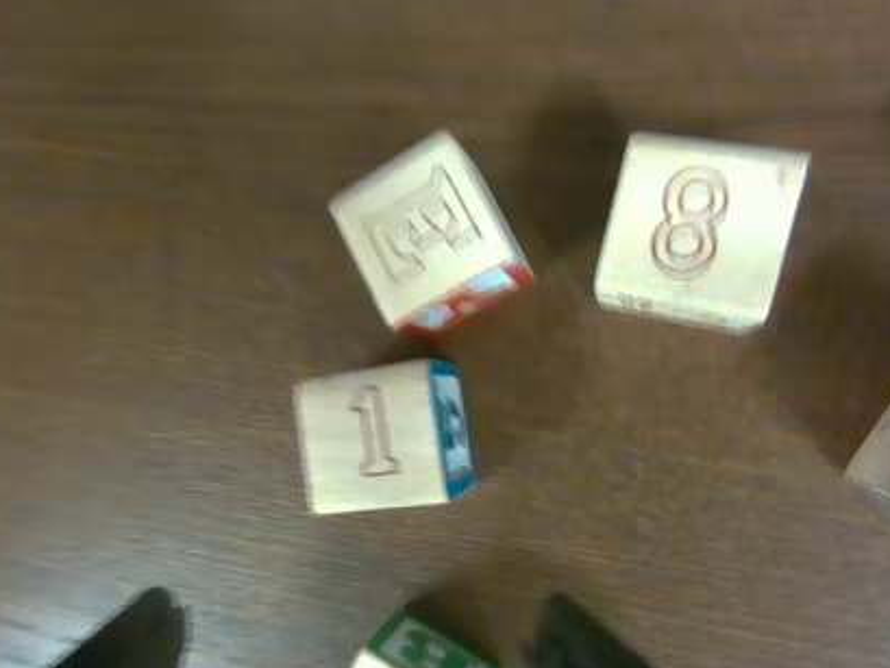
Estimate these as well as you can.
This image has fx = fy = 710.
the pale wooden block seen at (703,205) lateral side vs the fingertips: Right.
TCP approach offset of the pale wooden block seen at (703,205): 2.3 inches.
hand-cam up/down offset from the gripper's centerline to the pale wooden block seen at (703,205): Up: 1.8 inches.
